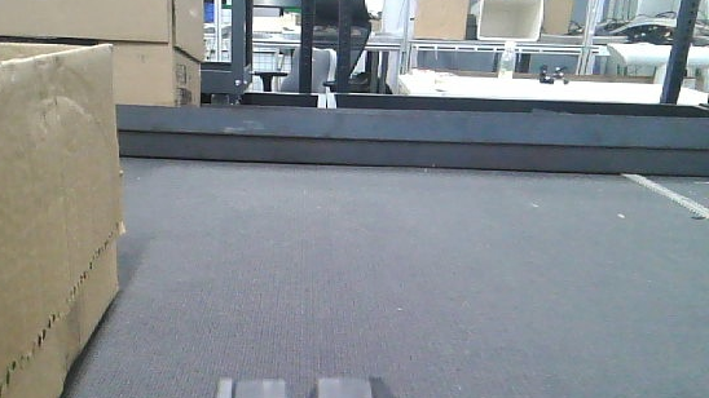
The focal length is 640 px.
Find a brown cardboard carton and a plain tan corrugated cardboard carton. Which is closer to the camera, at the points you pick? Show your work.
Brown cardboard carton: pixel (155, 75), depth ≈ 93.0 cm
Plain tan corrugated cardboard carton: pixel (0, 182), depth ≈ 28.4 cm
Comparison: 28.4 < 93.0
Closer: plain tan corrugated cardboard carton
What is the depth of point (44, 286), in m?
0.346
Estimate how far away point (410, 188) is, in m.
0.840
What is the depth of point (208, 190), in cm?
81.5
